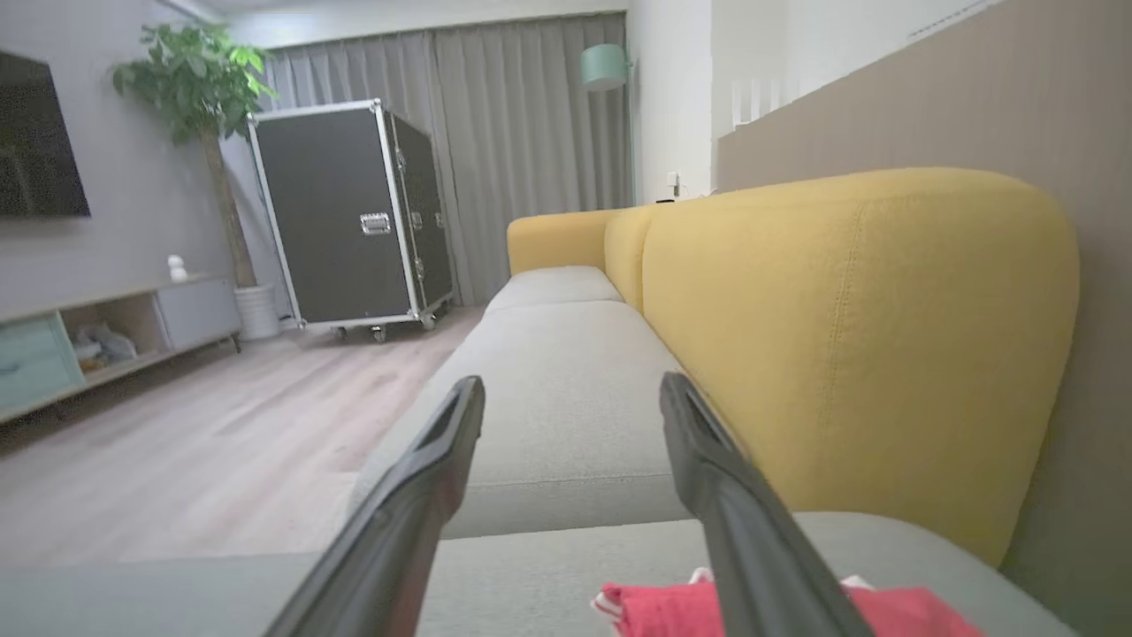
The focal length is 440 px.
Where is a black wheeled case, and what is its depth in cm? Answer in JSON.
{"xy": [353, 211], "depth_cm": 240.3}
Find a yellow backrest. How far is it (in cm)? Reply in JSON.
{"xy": [848, 335], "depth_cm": 46.1}
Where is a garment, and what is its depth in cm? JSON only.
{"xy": [660, 608], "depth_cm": 21.5}
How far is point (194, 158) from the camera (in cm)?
280.6
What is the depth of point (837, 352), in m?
0.47
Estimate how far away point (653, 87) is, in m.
2.48
